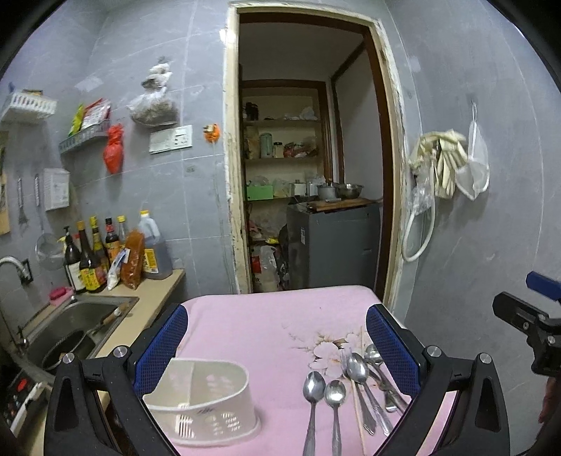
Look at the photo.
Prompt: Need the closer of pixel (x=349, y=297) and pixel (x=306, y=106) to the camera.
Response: Going with pixel (x=349, y=297).

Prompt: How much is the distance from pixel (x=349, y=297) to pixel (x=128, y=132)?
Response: They're about 0.992 m apart.

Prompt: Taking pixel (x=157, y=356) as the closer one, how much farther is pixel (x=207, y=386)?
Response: Pixel (x=207, y=386) sits 0.158 m further back.

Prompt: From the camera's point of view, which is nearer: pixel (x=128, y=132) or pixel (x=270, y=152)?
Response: It's pixel (x=128, y=132).

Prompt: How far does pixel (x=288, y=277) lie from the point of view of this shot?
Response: About 1.873 m from the camera.

